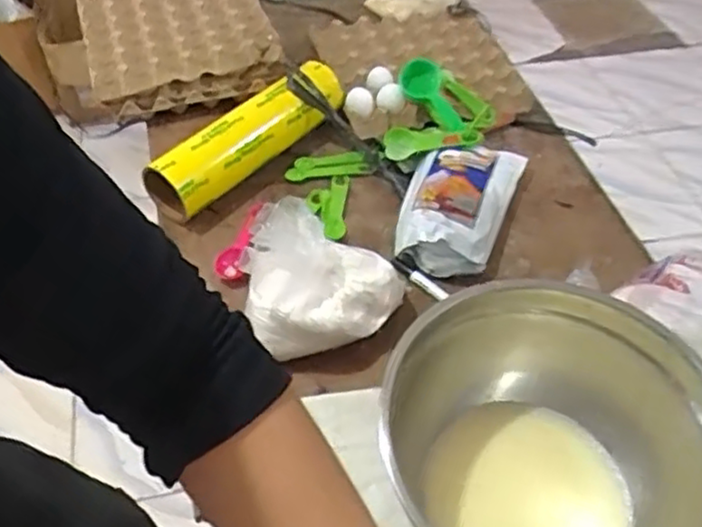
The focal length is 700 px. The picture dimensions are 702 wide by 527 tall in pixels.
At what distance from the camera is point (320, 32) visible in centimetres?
112.6

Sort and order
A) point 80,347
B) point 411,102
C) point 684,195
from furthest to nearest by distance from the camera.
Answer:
point 684,195 > point 411,102 > point 80,347

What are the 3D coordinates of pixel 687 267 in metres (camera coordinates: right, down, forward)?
(0.338, 0.004, 0.714)

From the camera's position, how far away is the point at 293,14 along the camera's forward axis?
118.8 cm

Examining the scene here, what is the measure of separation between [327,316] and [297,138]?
12.52 inches

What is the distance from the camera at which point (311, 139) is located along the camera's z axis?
39.47 inches

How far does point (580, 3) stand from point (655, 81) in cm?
58.9

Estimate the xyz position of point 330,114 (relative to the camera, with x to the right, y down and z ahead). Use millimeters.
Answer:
(-29, -207, 963)

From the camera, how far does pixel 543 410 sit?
623 millimetres

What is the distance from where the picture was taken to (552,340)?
600 millimetres

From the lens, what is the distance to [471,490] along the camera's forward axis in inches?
23.78

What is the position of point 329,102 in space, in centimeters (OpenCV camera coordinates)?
(-3.1, -22.6, 97.3)

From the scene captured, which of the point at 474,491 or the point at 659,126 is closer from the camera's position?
the point at 474,491

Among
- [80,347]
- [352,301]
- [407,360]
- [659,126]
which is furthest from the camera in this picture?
[659,126]

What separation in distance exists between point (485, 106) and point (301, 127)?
0.276 m

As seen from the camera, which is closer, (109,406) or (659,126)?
(109,406)

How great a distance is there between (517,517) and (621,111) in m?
1.782

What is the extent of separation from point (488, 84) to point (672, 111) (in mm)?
1330

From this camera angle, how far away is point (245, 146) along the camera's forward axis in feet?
3.088

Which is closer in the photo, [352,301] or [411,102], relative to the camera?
[352,301]

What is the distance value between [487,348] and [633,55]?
212.1 centimetres

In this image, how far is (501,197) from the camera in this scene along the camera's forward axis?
0.931 m

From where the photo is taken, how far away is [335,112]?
0.967 meters
